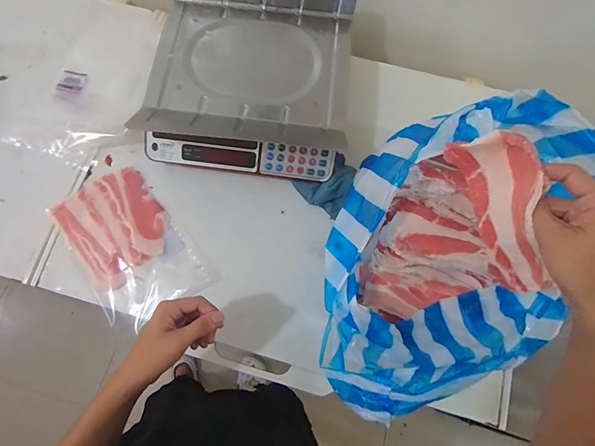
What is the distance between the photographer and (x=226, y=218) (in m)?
0.639

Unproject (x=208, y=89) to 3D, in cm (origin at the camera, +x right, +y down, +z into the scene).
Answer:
(-15.8, -23.6, 60.2)

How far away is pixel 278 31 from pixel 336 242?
0.427 meters

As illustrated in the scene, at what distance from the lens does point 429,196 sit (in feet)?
1.708

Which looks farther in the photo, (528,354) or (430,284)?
(430,284)

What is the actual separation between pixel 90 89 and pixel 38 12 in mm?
287

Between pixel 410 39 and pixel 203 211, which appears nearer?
pixel 203 211

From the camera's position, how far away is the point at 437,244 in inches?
19.43

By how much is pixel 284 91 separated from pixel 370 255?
0.320 meters

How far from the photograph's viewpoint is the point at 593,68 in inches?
30.21

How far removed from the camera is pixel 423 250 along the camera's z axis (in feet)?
1.633

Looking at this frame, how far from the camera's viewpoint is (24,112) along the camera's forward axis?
2.135 feet

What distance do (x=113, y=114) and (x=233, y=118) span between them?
29.2 centimetres

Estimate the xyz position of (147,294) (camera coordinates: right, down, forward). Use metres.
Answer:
(-0.263, 0.125, 0.588)

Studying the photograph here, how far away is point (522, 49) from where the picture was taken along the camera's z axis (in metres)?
0.763

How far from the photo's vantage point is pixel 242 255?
635 mm

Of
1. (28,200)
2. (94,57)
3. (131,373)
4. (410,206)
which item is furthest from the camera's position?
(94,57)

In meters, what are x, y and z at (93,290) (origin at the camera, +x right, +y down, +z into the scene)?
(-0.360, 0.120, 0.578)

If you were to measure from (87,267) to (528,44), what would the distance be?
955 millimetres

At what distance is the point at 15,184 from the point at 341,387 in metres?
0.693

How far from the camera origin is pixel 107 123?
2.203 feet

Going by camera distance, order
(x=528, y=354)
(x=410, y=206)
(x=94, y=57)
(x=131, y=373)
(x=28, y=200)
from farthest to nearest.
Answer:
(x=94, y=57)
(x=28, y=200)
(x=410, y=206)
(x=528, y=354)
(x=131, y=373)

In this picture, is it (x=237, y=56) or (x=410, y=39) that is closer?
(x=237, y=56)
